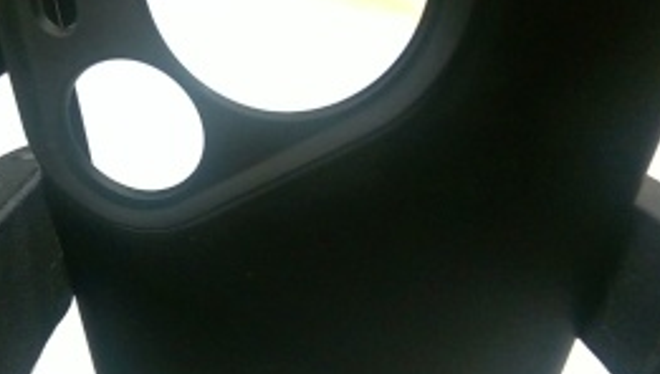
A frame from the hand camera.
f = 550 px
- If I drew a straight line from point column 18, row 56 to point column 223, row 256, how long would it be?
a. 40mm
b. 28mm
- a
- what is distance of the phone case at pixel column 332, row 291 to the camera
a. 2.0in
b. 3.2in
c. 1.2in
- b
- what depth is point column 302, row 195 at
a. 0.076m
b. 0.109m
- a
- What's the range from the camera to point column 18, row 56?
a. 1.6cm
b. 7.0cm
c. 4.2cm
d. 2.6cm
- b
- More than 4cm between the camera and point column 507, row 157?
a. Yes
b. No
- a
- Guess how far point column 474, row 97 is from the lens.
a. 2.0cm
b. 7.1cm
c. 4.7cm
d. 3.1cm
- b
